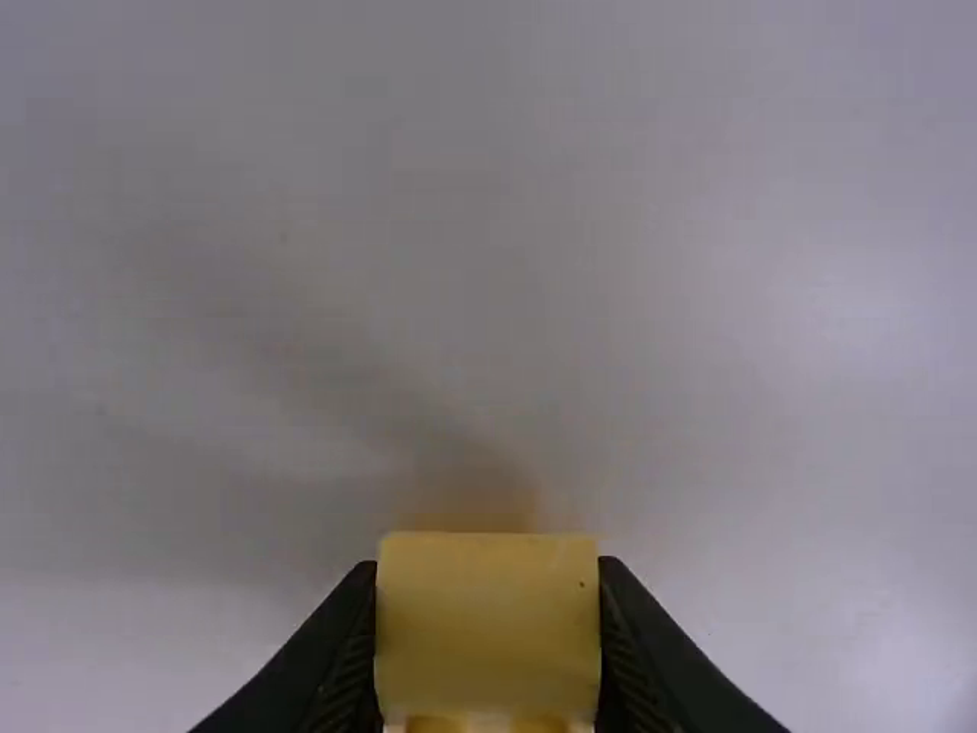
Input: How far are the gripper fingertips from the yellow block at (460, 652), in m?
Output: approx. 0.031 m
